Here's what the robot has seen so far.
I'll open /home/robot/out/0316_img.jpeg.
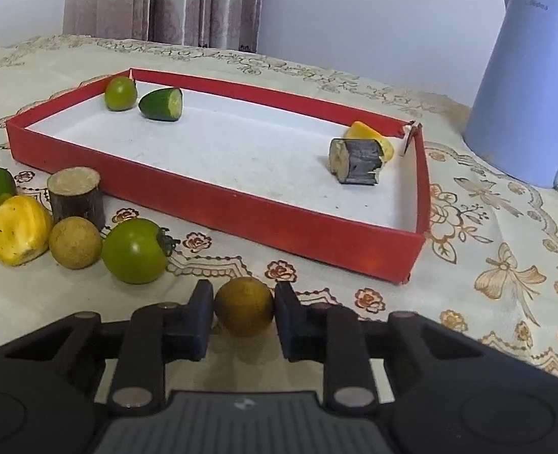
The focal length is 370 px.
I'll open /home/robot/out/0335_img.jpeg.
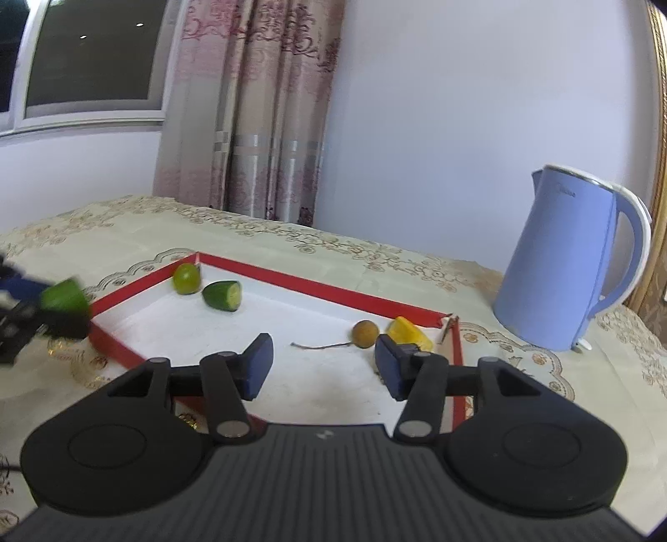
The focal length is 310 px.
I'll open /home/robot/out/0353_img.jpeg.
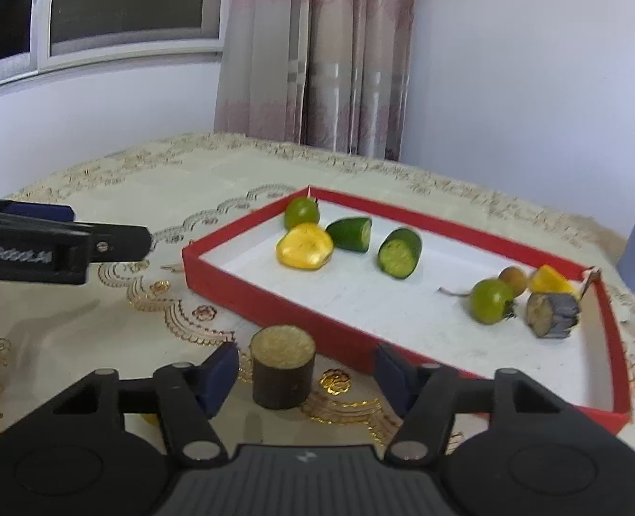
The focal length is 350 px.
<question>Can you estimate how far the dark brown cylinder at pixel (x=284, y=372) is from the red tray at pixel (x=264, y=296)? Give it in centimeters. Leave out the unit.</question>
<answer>5.9</answer>
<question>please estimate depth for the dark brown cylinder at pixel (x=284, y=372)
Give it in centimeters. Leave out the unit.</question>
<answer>16.3</answer>
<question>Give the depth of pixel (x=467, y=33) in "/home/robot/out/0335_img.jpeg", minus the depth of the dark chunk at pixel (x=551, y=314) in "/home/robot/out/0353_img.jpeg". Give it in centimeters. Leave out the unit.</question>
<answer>63.6</answer>
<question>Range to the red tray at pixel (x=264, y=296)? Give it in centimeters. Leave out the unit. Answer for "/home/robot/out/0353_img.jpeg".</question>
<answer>21.0</answer>
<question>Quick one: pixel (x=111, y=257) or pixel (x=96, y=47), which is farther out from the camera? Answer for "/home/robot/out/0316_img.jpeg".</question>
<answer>pixel (x=96, y=47)</answer>
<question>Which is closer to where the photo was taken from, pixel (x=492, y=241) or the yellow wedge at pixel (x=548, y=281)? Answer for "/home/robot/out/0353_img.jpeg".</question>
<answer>yellow wedge at pixel (x=548, y=281)</answer>
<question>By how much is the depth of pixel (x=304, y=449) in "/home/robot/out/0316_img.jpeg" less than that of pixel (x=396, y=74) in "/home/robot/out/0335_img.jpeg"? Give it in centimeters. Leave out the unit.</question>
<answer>99.6</answer>
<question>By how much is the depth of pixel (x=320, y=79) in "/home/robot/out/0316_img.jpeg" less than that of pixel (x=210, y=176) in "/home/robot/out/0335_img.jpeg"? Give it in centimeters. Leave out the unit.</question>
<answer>36.8</answer>
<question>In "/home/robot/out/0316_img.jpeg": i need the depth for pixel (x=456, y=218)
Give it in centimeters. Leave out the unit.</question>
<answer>28.0</answer>
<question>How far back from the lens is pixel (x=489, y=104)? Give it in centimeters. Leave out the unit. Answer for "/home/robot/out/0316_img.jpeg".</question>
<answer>38.5</answer>
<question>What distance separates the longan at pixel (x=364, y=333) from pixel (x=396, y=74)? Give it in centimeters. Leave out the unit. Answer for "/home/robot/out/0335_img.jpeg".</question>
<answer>114.4</answer>
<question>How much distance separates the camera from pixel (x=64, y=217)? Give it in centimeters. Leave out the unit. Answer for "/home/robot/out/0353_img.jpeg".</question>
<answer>19.9</answer>
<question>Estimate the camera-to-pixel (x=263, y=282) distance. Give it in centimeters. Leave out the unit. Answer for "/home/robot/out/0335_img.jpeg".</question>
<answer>35.7</answer>
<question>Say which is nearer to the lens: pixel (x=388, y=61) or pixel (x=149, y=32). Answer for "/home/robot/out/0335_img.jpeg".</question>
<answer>pixel (x=149, y=32)</answer>
